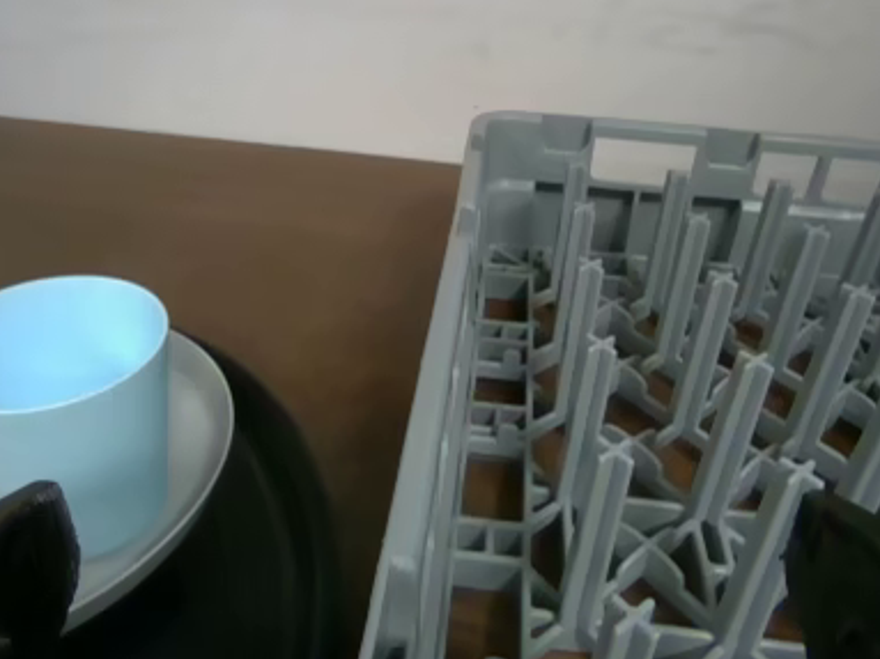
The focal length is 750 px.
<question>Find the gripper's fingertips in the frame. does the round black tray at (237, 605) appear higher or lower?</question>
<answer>lower</answer>
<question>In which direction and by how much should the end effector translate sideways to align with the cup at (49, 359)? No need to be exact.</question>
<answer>left: 6 inches</answer>
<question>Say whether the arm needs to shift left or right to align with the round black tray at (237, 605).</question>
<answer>left</answer>
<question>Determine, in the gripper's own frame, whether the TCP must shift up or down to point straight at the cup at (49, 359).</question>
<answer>down</answer>
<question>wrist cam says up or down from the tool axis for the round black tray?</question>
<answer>down</answer>
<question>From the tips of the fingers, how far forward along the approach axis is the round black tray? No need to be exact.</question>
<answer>5 inches</answer>
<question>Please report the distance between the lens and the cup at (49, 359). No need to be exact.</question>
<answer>11 inches</answer>
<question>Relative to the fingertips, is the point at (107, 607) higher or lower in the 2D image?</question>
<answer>lower</answer>
